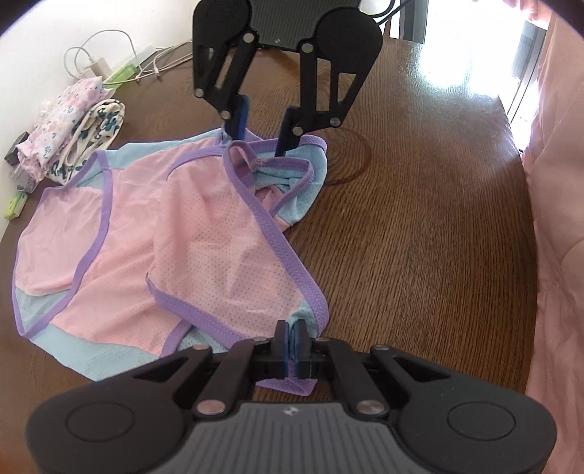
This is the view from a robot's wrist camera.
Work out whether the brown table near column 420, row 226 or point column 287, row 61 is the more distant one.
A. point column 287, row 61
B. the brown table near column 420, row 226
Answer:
A
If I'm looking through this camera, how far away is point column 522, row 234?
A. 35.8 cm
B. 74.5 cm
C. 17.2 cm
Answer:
C
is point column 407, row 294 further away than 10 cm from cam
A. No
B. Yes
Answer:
B
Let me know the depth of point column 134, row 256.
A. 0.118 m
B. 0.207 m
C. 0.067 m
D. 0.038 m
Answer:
B
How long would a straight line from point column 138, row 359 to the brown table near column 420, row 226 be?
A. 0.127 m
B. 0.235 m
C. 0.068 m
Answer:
B
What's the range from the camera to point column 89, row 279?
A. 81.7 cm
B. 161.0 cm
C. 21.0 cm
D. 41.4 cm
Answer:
C
